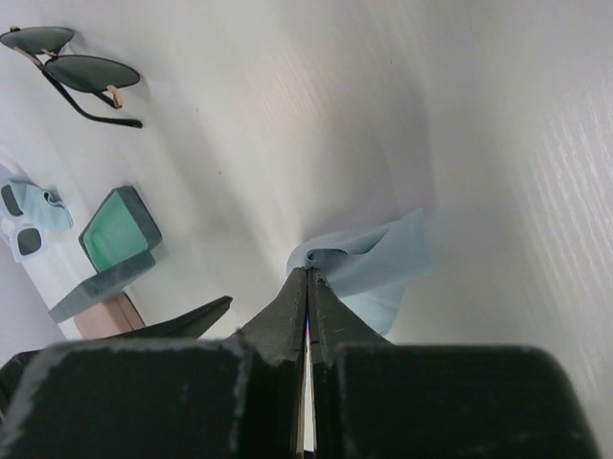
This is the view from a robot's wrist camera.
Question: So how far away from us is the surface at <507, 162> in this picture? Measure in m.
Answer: 0.162 meters

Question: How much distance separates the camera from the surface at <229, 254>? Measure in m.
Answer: 0.311 meters

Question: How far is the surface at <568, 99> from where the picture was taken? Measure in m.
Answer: 0.141 meters

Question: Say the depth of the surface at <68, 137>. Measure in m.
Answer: 0.405 meters

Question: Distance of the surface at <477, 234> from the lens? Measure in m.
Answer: 0.182 meters

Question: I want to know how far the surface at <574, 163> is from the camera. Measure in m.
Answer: 0.148 meters

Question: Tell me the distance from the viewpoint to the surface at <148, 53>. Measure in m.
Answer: 0.273 meters

